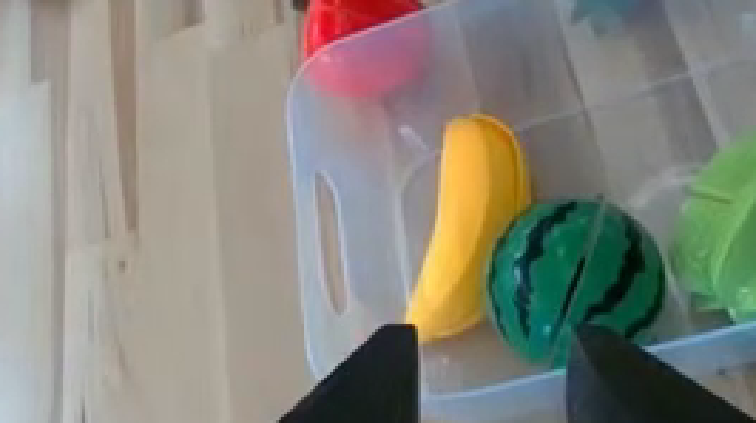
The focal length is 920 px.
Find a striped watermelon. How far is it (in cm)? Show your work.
Pixel: (578, 273)
Opposite edges: (490, 308), (657, 245)
Size in the image = sqrt((657 - 490)^2 + (308 - 245)^2) = 178 px
Actual size: about 6.2 cm
Depth = focal length * actual size / size in the image = 920 * 6.2 / 178 = 32.0 cm
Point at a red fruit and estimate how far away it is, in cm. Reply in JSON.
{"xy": [362, 18], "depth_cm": 39.7}
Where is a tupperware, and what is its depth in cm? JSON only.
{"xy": [348, 248], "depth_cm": 38.6}
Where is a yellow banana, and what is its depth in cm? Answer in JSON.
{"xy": [464, 220], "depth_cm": 34.1}
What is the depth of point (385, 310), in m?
0.377
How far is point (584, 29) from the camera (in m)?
0.392
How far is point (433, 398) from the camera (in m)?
0.333
